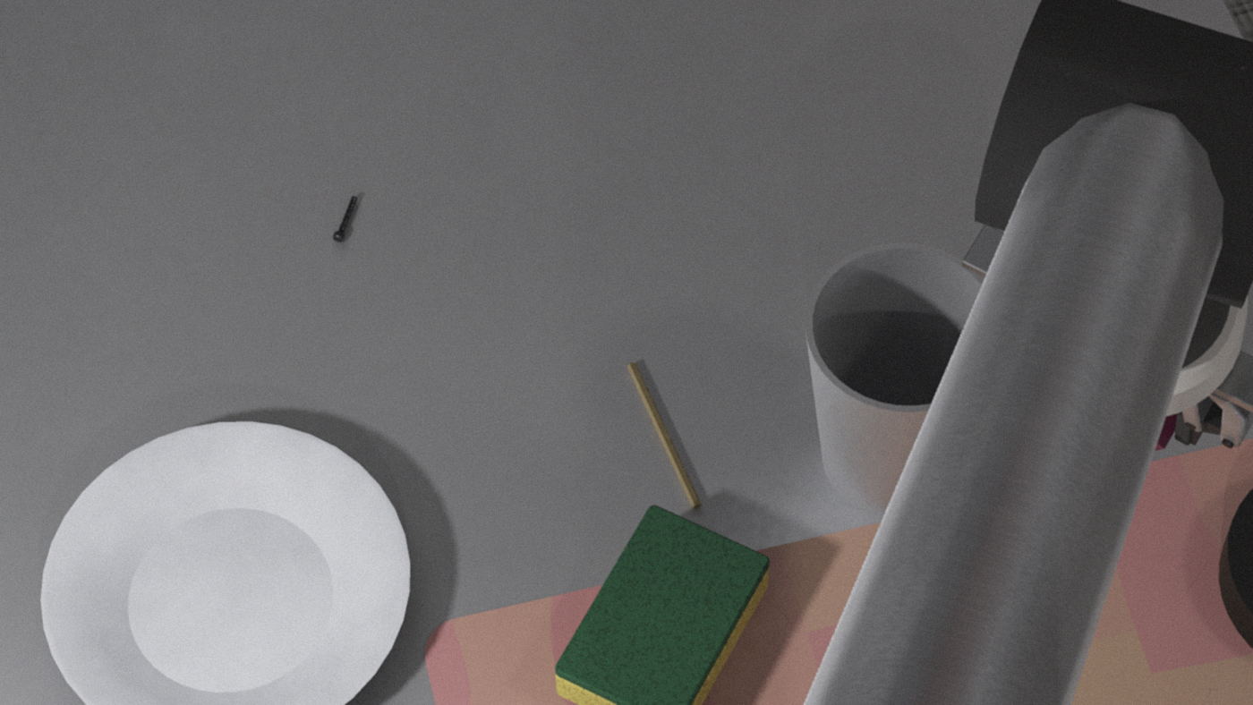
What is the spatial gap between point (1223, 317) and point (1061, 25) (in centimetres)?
16.5

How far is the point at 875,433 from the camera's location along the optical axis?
4.085ft

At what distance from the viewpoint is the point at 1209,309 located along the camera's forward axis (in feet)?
3.210

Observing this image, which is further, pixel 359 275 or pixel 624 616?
pixel 359 275

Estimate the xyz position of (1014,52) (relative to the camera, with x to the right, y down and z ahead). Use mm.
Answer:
(192, -149, 1458)

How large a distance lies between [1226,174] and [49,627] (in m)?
0.616

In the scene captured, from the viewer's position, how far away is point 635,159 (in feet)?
4.680

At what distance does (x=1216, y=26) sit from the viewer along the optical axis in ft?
4.805

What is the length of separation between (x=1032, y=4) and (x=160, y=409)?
1.567 ft

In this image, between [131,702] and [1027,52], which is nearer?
[1027,52]

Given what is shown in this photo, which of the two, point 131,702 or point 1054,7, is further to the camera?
point 131,702

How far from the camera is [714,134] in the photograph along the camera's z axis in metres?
1.434

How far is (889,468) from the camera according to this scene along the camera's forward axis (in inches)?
50.21

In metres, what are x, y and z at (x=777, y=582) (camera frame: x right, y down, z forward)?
(0.067, 0.102, 1.306)

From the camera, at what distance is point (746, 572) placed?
4.198 ft

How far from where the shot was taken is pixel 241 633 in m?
1.292

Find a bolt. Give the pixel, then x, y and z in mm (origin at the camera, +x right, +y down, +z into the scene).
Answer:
(340, 233), at (-136, -56, 1399)

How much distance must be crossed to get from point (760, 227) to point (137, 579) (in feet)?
1.109
